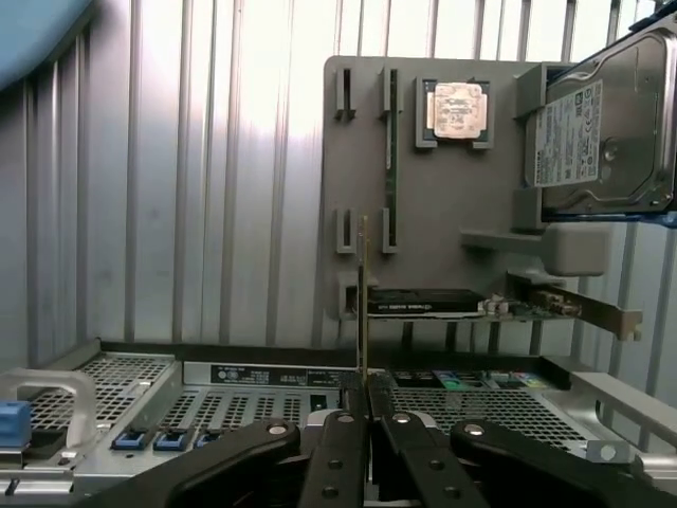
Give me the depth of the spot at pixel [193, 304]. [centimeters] 34.9 cm
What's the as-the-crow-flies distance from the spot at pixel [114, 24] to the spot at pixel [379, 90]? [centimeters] 21.7 cm
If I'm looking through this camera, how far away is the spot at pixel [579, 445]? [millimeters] 239 mm
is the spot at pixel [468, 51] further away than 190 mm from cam yes
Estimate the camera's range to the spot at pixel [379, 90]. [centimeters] 33.8 cm
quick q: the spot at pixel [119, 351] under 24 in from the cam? yes
